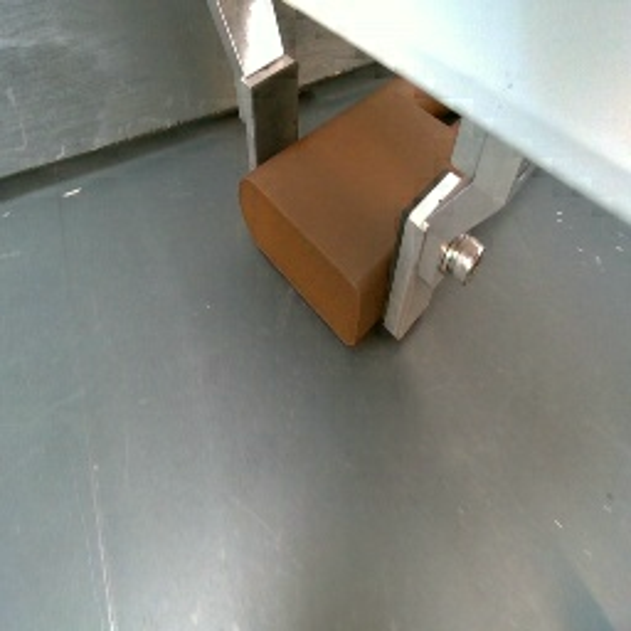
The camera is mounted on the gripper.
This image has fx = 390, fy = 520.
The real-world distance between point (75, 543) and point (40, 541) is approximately 1.0 cm.
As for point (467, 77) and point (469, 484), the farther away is point (469, 484).
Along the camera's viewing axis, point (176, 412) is 12.3 cm out.
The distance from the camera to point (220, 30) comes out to 13.5 cm.
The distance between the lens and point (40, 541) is 10.5 cm.
